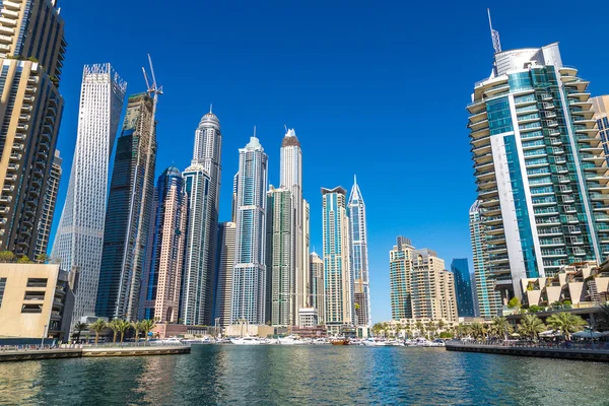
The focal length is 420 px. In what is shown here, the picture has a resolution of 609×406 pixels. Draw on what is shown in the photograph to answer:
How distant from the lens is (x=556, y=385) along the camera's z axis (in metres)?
50.1

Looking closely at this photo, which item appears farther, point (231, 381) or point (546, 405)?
point (231, 381)

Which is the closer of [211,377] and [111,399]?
[111,399]

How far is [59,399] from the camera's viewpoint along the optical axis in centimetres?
4394

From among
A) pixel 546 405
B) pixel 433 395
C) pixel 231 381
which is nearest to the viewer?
pixel 546 405

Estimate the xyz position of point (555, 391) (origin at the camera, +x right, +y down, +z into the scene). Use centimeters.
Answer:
(2785, 2088, 4625)

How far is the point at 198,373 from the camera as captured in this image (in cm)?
7462

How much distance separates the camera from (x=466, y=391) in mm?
51562

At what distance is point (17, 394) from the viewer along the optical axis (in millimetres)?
45562

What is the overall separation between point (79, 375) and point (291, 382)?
107ft

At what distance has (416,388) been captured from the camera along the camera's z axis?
184ft

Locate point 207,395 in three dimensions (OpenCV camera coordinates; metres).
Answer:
(-11.58, 22.98, 49.84)

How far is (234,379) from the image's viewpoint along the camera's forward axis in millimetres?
68688

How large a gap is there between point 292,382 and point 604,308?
6087cm

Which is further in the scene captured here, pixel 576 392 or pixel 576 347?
pixel 576 347

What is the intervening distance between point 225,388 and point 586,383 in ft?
147

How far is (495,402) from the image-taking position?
4344 cm

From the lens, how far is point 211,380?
65.3 meters

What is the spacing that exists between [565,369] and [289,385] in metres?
41.6

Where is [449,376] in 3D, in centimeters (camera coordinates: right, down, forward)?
(2347, 2808, 6769)

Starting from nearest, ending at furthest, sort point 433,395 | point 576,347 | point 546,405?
point 546,405
point 433,395
point 576,347

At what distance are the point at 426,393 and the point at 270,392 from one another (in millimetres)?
19591

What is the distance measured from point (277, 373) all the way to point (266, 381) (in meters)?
13.8
